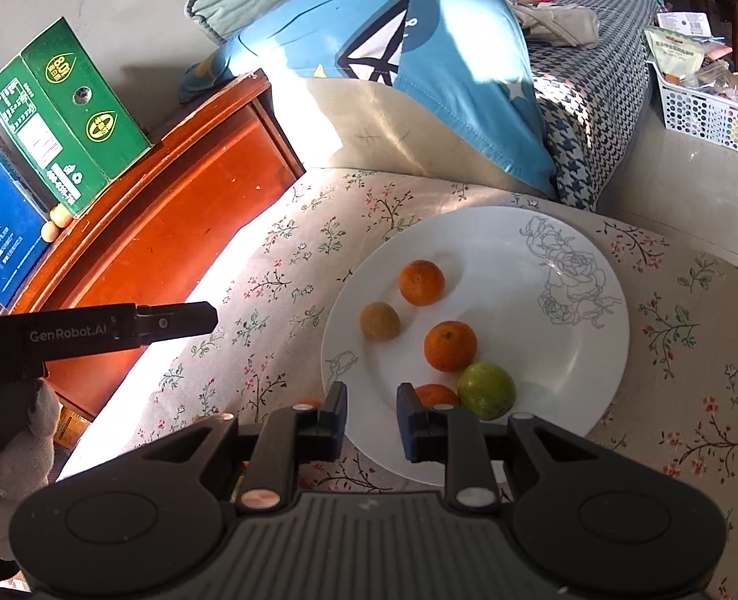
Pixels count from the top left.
### Which lies at the greater depth: the spot at pixel (403, 533) or the spot at pixel (320, 213)?
[1] the spot at pixel (403, 533) [2] the spot at pixel (320, 213)
[2]

### Quick one: the spot at pixel (80, 349) or the spot at pixel (453, 444), which is farther out from the camera?
[1] the spot at pixel (80, 349) [2] the spot at pixel (453, 444)
[1]

### What is the distance between the spot at pixel (420, 439) and the spot at pixel (453, 444), measured point to point?
[1] 0.7 inches [2] 1.5 inches
[1]

### camera to the spot at pixel (79, 189) distance pls
[1] 21.8 inches [2] 10.9 inches
[2]

### Of the spot at pixel (420, 439) and the spot at pixel (264, 185), which has the smaller depth?
[1] the spot at pixel (420, 439) [2] the spot at pixel (264, 185)
[1]

### dist the spot at pixel (264, 185) to the spot at pixel (320, 213)?
[1] 9.6 inches [2] 2.1 inches [3] 4.5 inches
[3]

